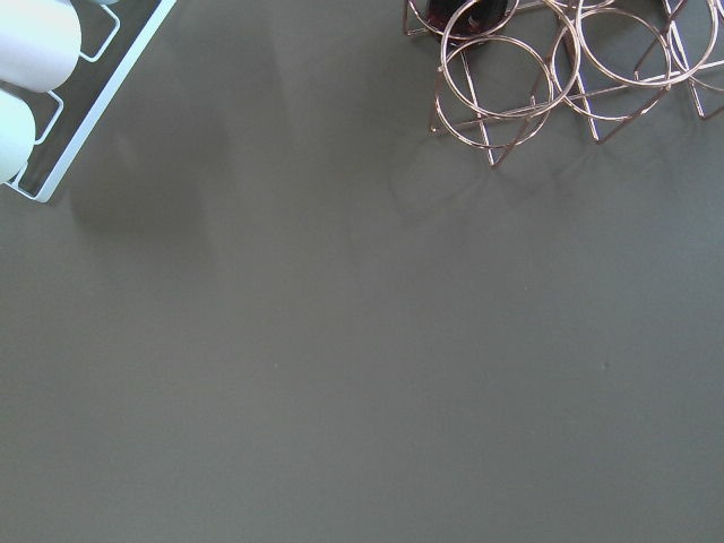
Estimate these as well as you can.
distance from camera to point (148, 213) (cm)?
approx. 46.4 cm
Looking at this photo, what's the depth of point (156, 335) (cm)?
approx. 45.4 cm
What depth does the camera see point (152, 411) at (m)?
approx. 0.449 m
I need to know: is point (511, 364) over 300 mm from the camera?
yes
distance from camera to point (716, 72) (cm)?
approx. 44.5 cm
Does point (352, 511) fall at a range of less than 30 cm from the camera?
no
